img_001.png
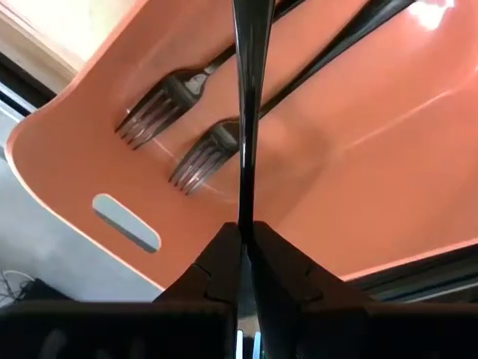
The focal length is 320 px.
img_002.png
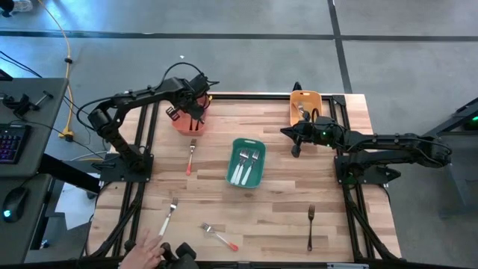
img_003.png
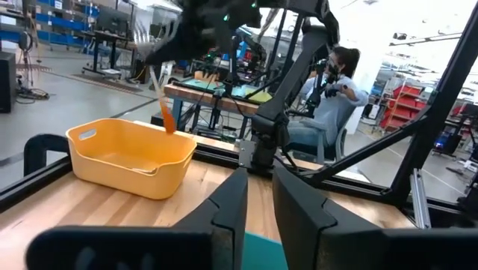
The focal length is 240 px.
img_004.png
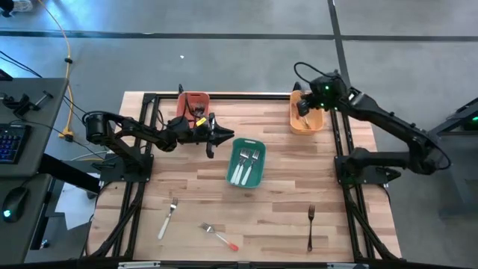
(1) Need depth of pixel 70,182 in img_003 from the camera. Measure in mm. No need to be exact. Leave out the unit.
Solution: 407
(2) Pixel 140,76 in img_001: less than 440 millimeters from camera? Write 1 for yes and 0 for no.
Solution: 1
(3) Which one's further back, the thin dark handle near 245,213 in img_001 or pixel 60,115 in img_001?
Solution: pixel 60,115 in img_001
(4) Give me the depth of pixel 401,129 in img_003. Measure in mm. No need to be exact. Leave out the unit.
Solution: 580
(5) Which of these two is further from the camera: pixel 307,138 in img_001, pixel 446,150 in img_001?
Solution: pixel 307,138 in img_001
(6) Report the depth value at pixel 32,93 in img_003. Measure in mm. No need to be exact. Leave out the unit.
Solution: 3357
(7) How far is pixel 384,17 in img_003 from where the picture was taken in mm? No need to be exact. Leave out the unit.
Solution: 4416
